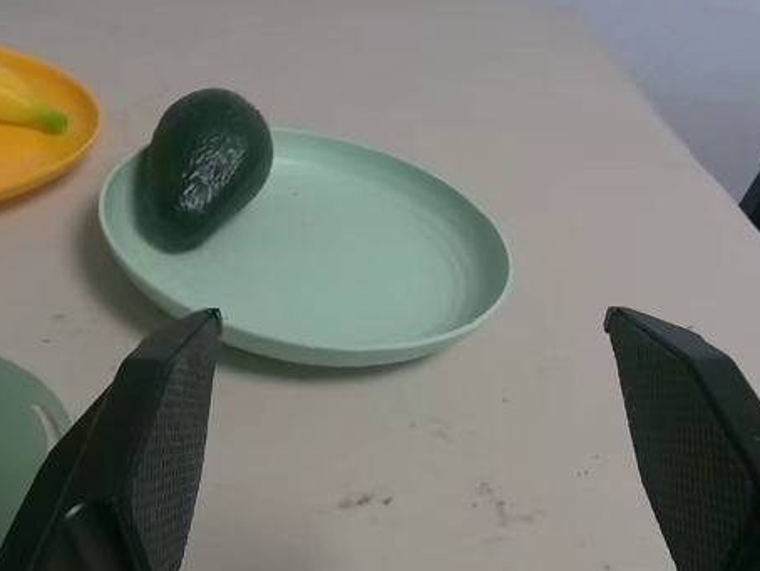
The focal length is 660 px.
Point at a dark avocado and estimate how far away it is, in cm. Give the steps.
Pixel: (206, 168)
Edge pixels: (139, 225), (255, 108)
Size in the image = sqrt((255 - 139)^2 + (225 - 108)^2) = 165 px
True size ≈ 7.5 cm
Depth = focal length * true size / size in the image = 660 * 7.5 / 165 = 30.0 cm
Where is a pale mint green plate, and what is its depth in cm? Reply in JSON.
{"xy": [352, 262], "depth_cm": 31.7}
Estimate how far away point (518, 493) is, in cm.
23.4
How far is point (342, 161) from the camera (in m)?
0.378
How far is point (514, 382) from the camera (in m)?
0.283
